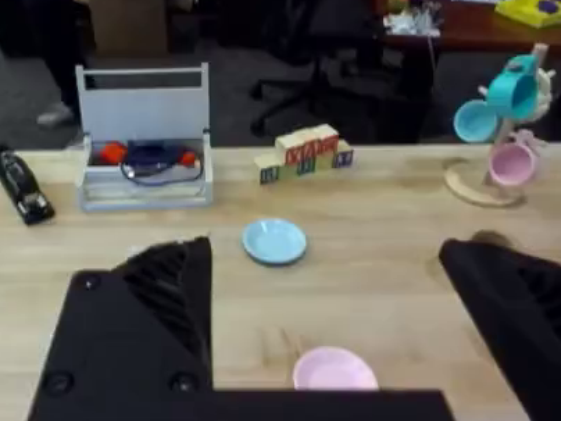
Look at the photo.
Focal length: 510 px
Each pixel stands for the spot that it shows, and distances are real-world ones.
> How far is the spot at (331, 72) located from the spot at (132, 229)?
approximately 2498 mm
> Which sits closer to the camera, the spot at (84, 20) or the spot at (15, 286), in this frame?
the spot at (15, 286)
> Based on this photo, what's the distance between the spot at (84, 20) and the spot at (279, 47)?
approximately 1738 mm
